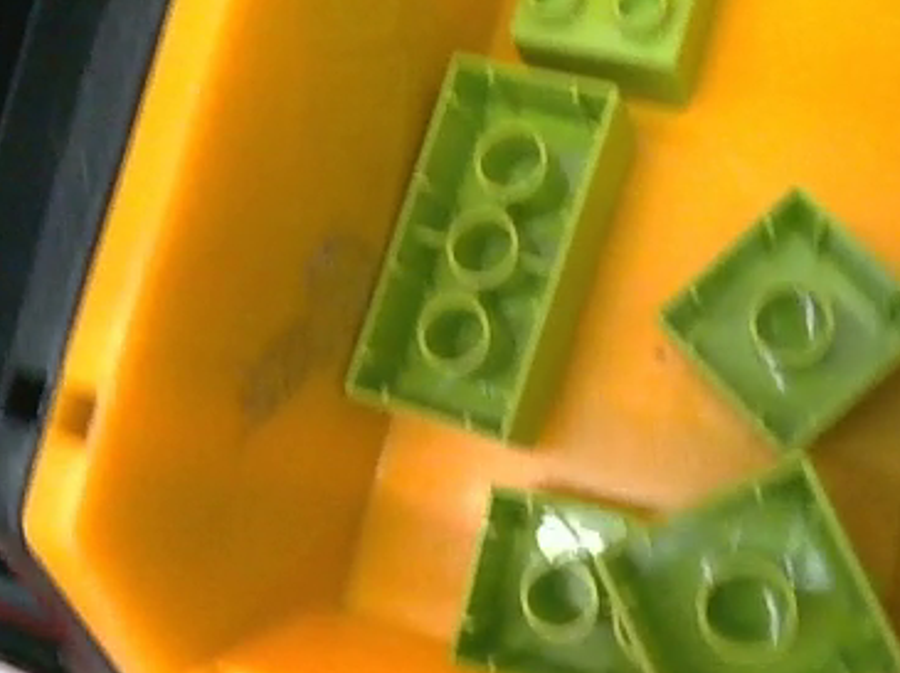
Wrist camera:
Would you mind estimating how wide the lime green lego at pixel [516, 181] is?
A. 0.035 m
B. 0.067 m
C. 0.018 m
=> A.
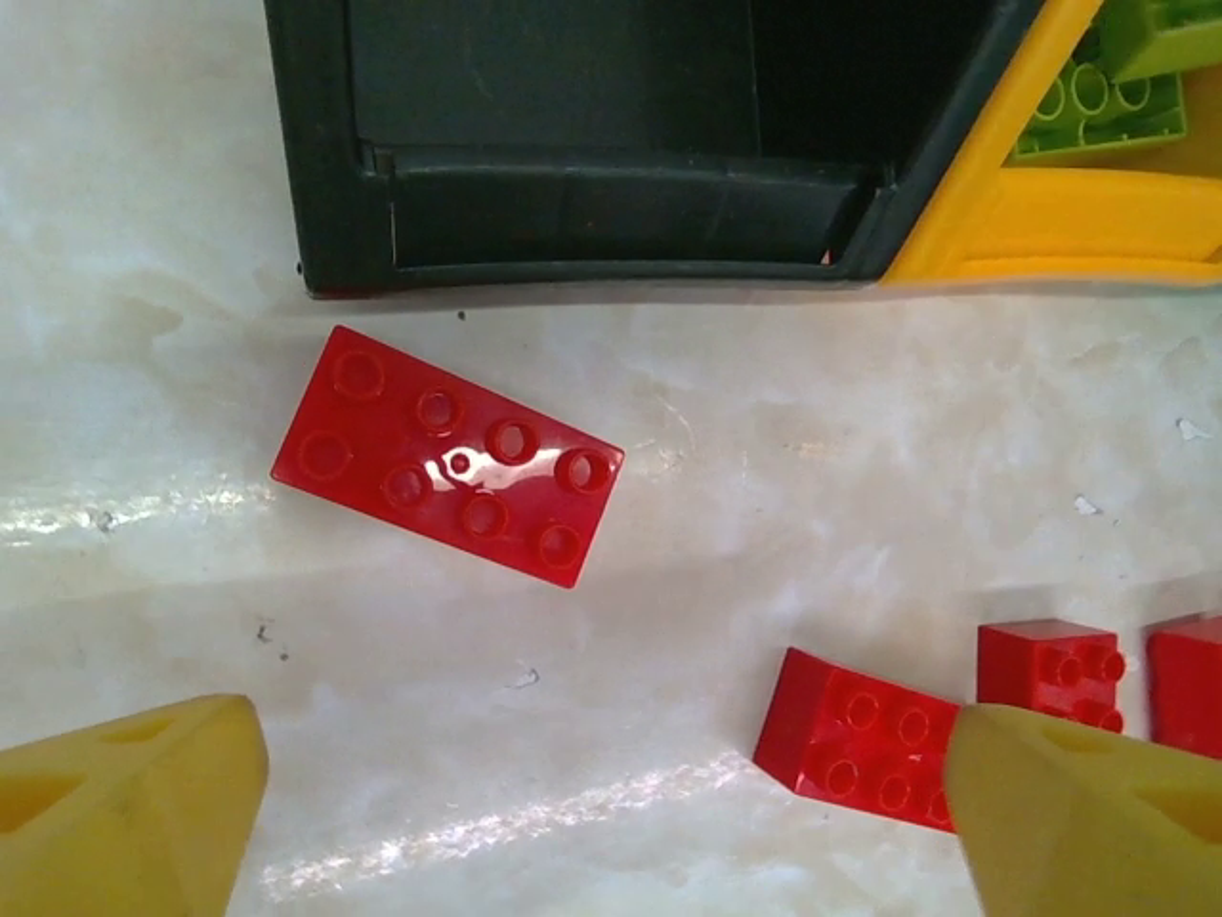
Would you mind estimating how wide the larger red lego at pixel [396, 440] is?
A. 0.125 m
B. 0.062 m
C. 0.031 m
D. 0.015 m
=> C.
